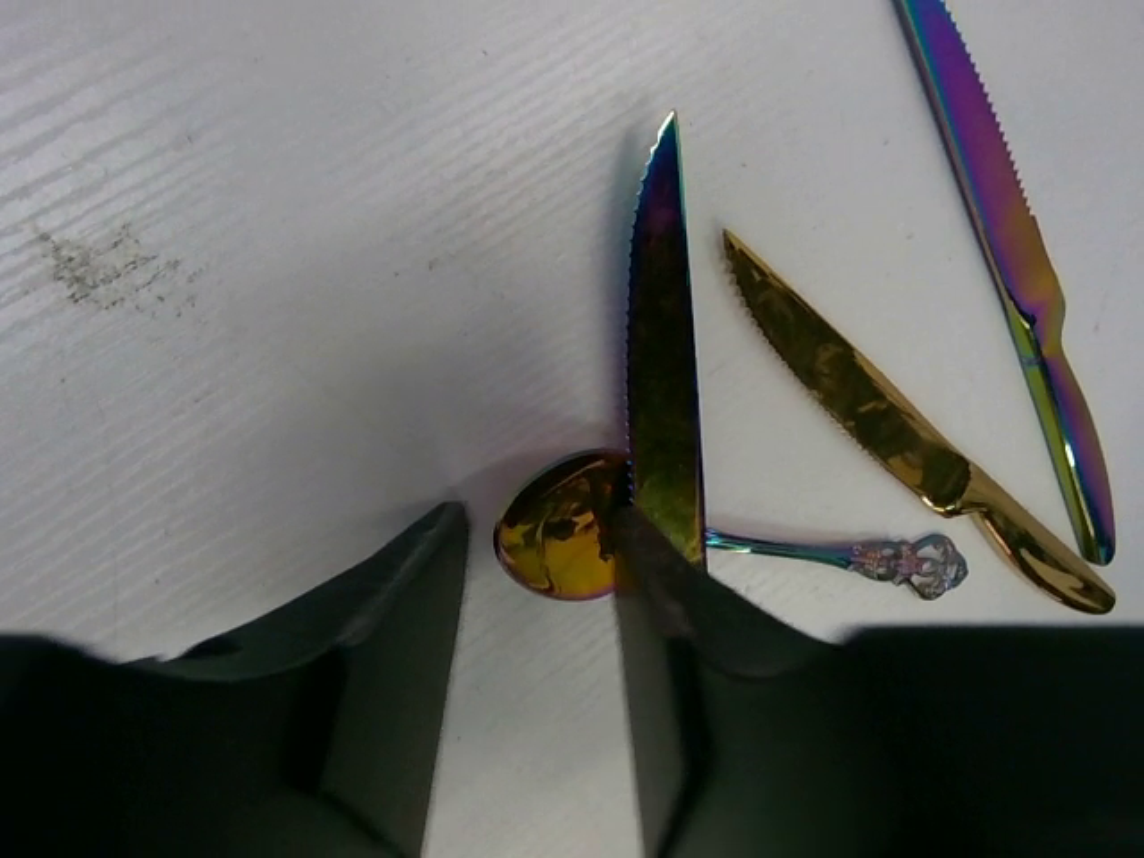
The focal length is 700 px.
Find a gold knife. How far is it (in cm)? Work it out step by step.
Location: (841, 376)
Opposite edges: (879, 460), (921, 416)
Apparent size = sqrt((921 - 879)**2 + (460 - 416)**2) = 61 px
Physical size ~ 1.7 cm
Depth = focal length * physical size / apparent size = 700 * 1.7 / 61 = 19.5 cm
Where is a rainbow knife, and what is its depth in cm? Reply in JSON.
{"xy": [1007, 231], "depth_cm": 19.2}
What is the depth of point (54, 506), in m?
0.120
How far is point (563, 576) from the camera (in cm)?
15.6
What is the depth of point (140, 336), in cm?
11.9
